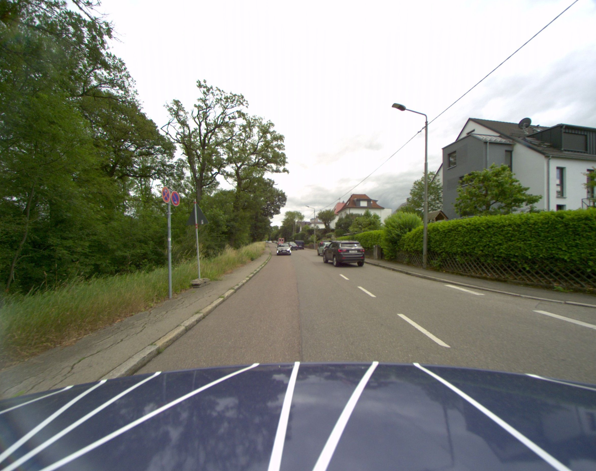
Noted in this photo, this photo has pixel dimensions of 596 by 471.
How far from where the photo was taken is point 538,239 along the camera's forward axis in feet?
23.9

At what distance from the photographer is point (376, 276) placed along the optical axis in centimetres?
1097

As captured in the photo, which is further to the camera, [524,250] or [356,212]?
[356,212]

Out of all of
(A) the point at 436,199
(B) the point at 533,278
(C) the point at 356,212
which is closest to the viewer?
(B) the point at 533,278

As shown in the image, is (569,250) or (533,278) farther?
(533,278)

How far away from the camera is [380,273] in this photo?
39.1ft

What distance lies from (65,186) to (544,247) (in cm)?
1866

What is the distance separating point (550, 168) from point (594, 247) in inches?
639

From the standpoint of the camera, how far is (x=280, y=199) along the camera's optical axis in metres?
65.1

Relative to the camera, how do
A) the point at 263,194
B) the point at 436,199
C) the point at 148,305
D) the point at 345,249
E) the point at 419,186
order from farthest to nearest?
the point at 263,194 → the point at 419,186 → the point at 436,199 → the point at 345,249 → the point at 148,305

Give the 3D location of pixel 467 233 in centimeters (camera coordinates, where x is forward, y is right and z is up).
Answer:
(934, 683, 8)

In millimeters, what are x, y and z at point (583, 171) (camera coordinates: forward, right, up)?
(18279, 22139, 4892)

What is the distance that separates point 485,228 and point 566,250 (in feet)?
7.08

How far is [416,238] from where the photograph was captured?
42.2 ft

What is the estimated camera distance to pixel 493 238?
840cm

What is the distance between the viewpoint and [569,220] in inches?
270

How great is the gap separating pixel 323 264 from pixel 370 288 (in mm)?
8532

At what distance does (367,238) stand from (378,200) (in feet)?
143

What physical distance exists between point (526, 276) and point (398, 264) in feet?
23.1

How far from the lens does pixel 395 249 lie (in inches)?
609

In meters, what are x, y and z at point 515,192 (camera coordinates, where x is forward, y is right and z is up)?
(11.13, 10.36, 2.04)

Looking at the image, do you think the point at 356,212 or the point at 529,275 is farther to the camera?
the point at 356,212

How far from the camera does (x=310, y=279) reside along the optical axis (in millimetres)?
10453
